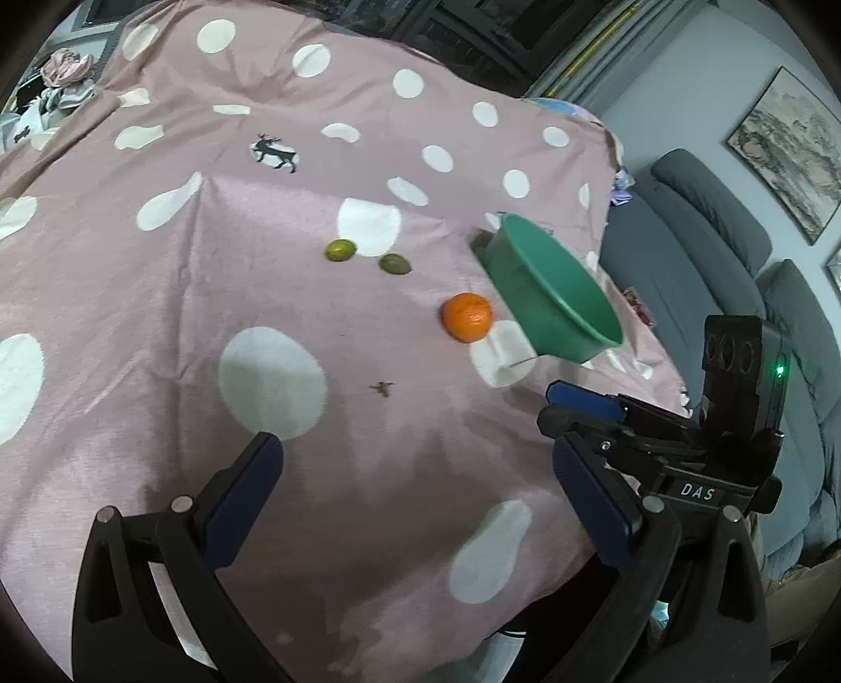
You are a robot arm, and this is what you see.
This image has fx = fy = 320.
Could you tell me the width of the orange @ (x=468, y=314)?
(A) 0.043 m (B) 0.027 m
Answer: A
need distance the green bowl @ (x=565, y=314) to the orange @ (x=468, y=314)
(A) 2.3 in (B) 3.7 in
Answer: B
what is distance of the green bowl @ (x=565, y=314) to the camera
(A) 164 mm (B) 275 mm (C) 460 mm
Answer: B
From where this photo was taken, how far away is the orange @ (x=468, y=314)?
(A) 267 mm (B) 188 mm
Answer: A
